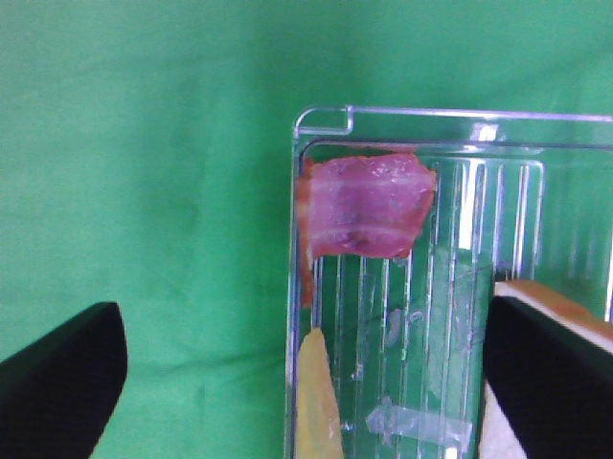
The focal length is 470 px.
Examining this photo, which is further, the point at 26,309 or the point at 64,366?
the point at 26,309

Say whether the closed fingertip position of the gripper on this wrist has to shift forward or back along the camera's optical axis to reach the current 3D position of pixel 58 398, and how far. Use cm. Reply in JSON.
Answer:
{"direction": "back", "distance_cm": 3.0}

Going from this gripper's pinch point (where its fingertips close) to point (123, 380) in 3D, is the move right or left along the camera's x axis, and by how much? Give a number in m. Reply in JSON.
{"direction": "left", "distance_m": 0.045}

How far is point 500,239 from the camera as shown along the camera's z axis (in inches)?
9.28

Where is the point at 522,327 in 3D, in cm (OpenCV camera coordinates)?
(4.7, 2.6, 10.3)

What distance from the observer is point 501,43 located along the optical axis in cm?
22.5

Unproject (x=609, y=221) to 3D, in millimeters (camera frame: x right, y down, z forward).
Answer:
(154, 7, 241)

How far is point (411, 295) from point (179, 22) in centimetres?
16.6

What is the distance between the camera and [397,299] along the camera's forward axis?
0.766 feet

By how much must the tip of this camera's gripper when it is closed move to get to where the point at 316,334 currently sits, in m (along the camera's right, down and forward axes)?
(0.006, 0.028, 0.105)

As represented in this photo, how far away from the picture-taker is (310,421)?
21.5cm

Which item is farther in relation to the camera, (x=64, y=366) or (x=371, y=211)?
(x=371, y=211)

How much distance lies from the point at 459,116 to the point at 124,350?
0.579 feet

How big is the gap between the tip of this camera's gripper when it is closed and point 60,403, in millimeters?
55

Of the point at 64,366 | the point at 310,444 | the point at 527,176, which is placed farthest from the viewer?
the point at 527,176

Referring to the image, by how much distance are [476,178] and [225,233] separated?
0.406 feet

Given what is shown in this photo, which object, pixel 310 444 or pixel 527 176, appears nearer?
pixel 310 444

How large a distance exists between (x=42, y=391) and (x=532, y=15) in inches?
9.52

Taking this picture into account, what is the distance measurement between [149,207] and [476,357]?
0.580 ft

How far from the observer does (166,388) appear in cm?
22.6

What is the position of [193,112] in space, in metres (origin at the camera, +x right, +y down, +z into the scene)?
(-0.050, -0.043, 0.212)

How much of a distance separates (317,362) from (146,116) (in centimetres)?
13.7

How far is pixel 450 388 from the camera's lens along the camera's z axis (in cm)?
24.2

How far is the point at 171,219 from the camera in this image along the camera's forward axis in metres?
0.217

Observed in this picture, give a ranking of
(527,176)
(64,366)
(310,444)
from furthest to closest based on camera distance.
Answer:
1. (527,176)
2. (310,444)
3. (64,366)

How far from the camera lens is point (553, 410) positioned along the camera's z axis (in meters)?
0.094

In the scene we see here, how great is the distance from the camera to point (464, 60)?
0.733ft
